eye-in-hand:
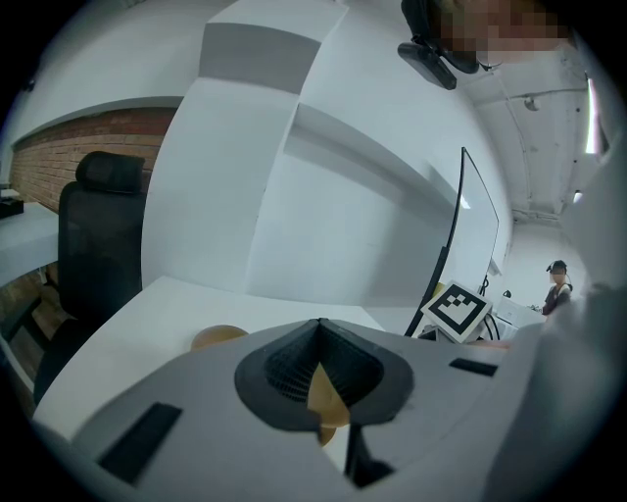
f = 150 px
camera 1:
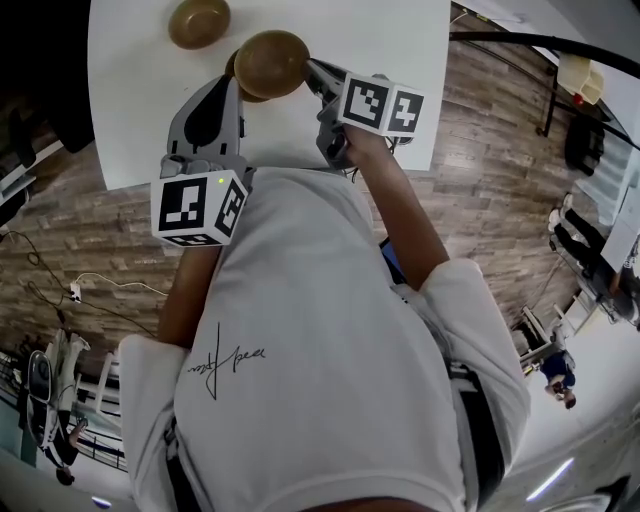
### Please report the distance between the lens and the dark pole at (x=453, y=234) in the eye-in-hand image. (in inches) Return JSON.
{"answer_in": 20.6}

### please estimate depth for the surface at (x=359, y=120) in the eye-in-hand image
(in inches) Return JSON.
{"answer_in": 18.7}

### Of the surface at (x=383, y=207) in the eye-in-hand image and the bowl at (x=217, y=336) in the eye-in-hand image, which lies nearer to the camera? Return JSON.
{"answer": "bowl at (x=217, y=336) in the eye-in-hand image"}

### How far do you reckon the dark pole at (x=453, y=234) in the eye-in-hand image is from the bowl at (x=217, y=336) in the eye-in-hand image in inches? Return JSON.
{"answer_in": 35.0}

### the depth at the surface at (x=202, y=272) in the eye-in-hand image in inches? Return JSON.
{"answer_in": 16.1}

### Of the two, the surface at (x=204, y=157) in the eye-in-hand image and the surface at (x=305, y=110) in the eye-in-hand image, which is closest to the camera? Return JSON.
{"answer": "surface at (x=204, y=157) in the eye-in-hand image"}

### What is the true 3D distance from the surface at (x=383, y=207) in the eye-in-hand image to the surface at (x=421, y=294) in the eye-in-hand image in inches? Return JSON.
{"answer_in": 33.1}

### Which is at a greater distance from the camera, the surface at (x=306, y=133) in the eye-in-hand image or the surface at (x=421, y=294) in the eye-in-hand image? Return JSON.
{"answer": "surface at (x=421, y=294) in the eye-in-hand image"}

